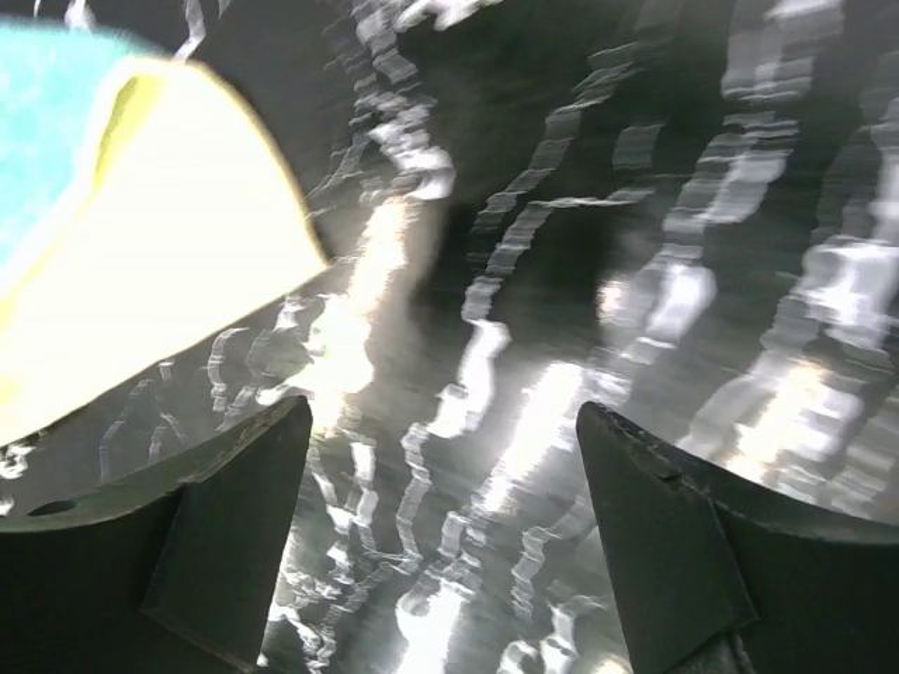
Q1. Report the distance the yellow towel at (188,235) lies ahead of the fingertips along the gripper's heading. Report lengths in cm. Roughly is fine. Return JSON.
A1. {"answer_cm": 8}

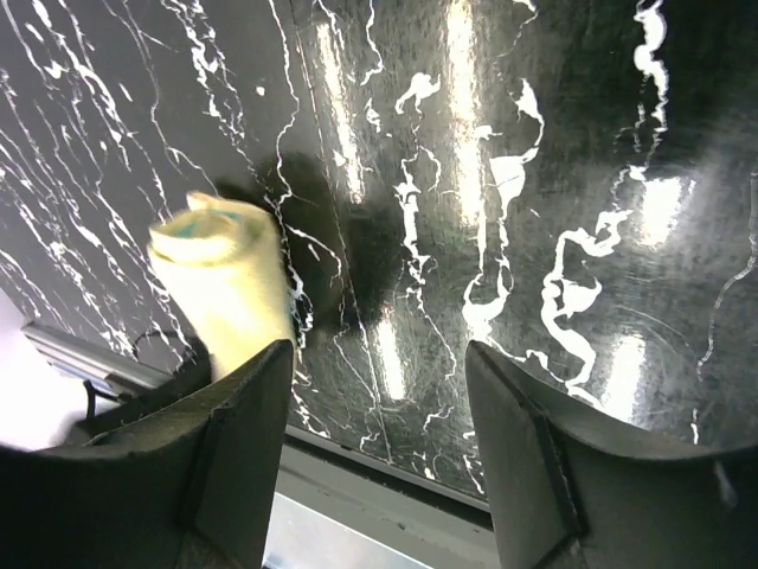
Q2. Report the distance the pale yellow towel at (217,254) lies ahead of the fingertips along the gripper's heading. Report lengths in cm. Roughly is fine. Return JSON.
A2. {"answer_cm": 8}

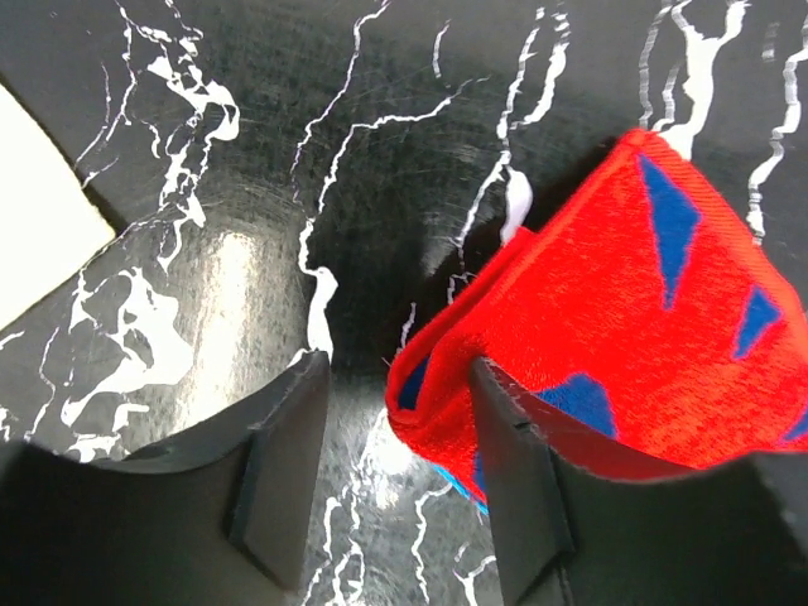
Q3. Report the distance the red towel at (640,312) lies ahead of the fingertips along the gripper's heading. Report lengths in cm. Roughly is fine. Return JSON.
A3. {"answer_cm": 2}

